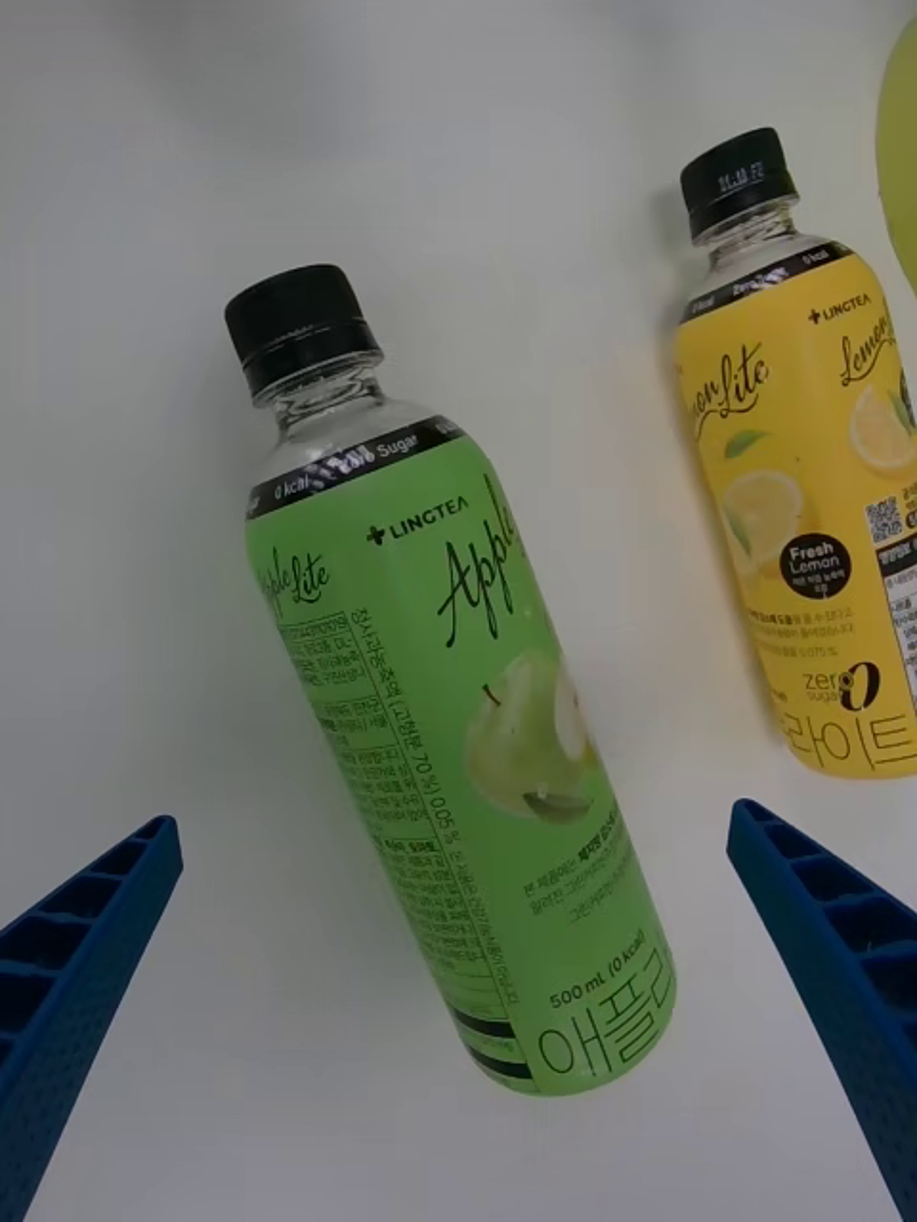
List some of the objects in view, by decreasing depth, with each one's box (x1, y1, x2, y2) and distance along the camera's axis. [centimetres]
- yellow bottle: [676, 128, 917, 777]; 21.6 cm
- green bottle: [225, 265, 674, 1096]; 15.4 cm

